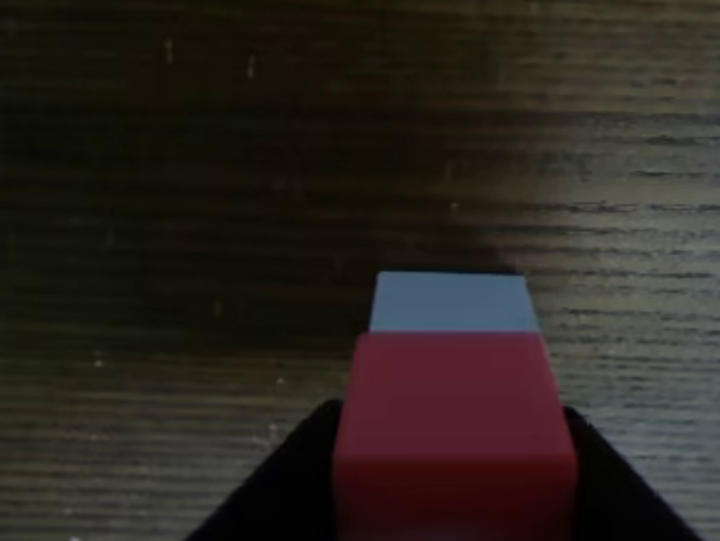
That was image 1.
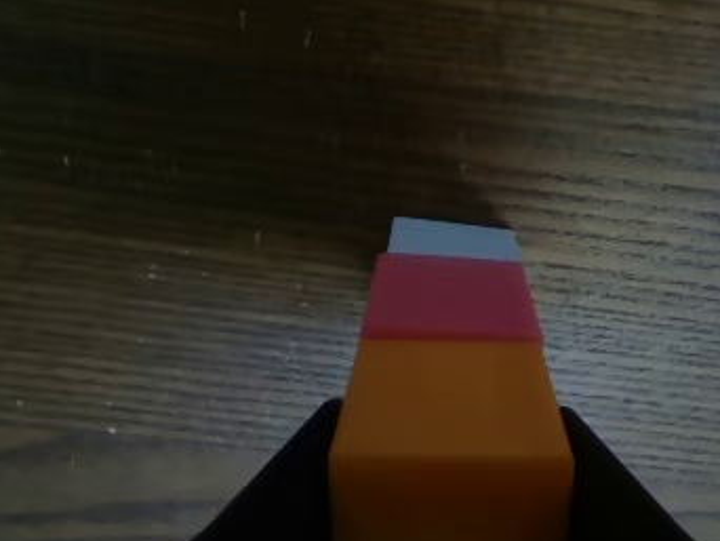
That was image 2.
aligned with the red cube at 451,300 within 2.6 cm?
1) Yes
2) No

1

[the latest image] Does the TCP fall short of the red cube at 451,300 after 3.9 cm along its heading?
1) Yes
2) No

2

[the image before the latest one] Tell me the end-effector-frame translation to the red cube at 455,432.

Right by 0 cm, up by 2 cm, back by 2 cm

